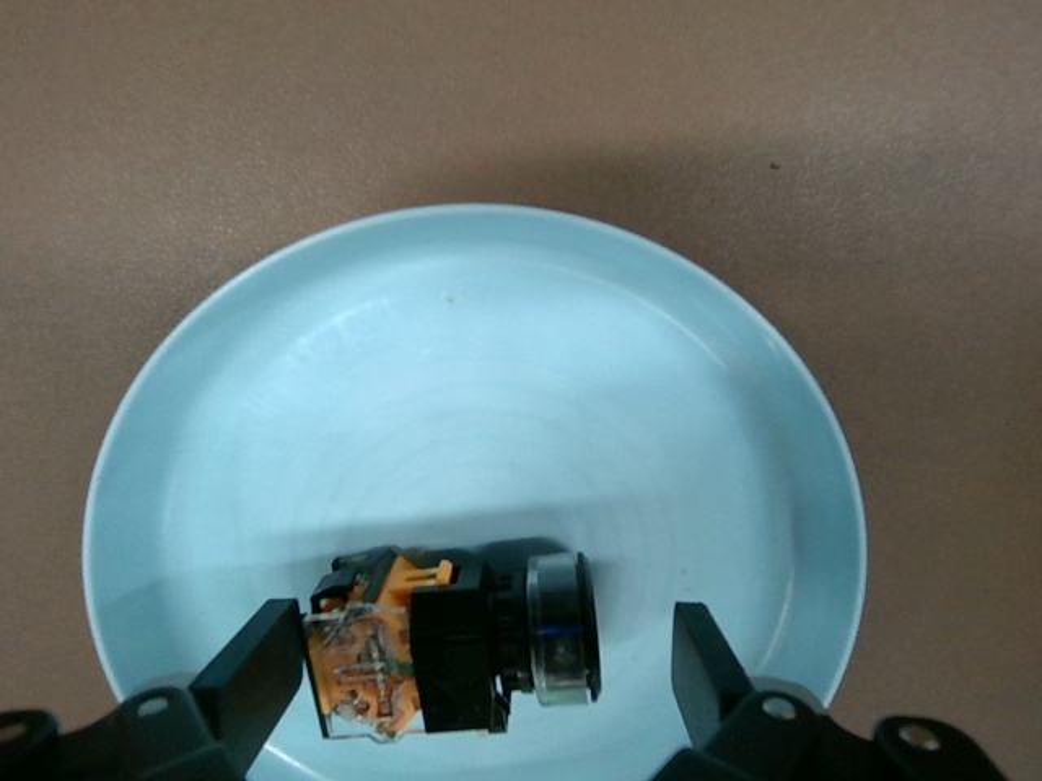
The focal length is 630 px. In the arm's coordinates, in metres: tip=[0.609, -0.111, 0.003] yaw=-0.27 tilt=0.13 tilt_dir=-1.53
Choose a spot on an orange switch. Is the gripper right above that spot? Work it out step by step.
Orange switch: at (427, 650)
Going straight down, the gripper lands at: (486, 635)
Error right in the image ≈ -0.012 m
Error up in the image ≈ 0.011 m (as if seen from straight overhead; perspective puts the point's pixel below the landing spot)
Image right, in the arm's axes = (cos(yaw), sin(yaw)) = (cos(-0.27), sin(-0.27)) = (0.964, -0.267)
Image up, in the arm's axes = (-sin(yaw), cos(yaw)) = (0.267, 0.964)
Move = error right × image right + error up × image up = -0.012 × (0.964, -0.267) + 0.011 × (0.267, 0.964) = (-0.009, 0.014) m
New position = tip + move = (0.609, -0.111) + (-0.009, 0.014) = (0.600, -0.097) m
Length of the move = √((-0.009)² + 0.014²) = 0.017 m
Lined up (within 0.02 m)? 0.017 < 0.02, so yes
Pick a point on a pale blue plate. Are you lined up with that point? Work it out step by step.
Pale blue plate: at (489, 357)
Going straight down, the gripper lands at: (486, 635)
Error right in the image ≈ 0.003 m
Error up in the image ≈ 0.073 m
Image right, in the arm's axes = (cos(yaw), sin(yaw)) = (cos(-0.27), sin(-0.27)) = (0.964, -0.267)
Image up, in the arm's axes = (-sin(yaw), cos(yaw)) = (0.267, 0.964)
Move = error right × image right + error up × image up = 0.003 × (0.964, -0.267) + 0.073 × (0.267, 0.964) = (0.022, 0.070) m
New position = tip + move = (0.609, -0.111) + (0.022, 0.070) = (0.631, -0.041) m
Length of the move = √(0.022² + 0.070²) = 0.073 m
Lined up (within 0.02 m)? 0.073 ≥ 0.02, so no
